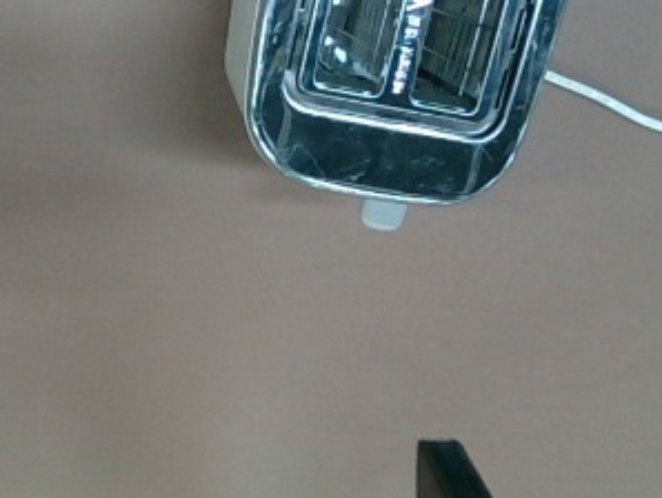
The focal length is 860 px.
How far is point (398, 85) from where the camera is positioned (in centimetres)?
44.4

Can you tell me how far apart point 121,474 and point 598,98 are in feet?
1.561

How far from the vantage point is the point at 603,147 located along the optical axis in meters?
0.676

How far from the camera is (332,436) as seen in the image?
0.729 m

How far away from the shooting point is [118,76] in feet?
1.938

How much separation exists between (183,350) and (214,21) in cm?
25.7

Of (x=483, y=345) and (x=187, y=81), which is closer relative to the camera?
(x=187, y=81)

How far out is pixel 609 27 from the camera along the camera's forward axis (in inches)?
25.32

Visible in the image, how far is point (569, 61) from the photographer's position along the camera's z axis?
0.647 metres

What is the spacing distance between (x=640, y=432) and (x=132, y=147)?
48.9cm

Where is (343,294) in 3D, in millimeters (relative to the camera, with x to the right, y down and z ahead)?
(8, 34, 684)

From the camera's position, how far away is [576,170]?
2.230ft

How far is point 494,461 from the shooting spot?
765 mm

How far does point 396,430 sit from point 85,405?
25.3 cm

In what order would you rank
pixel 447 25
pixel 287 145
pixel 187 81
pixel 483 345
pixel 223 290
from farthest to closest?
pixel 483 345 → pixel 223 290 → pixel 187 81 → pixel 447 25 → pixel 287 145

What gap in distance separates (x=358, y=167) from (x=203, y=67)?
199mm

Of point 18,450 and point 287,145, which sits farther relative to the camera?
point 18,450

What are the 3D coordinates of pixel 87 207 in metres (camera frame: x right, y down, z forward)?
(-0.180, -0.030, 0.622)

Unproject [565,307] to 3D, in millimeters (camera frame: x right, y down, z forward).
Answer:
(184, 44, 722)

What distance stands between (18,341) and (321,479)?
0.898ft

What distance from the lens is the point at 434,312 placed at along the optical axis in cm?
70.3

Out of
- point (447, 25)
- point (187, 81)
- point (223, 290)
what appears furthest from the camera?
point (223, 290)
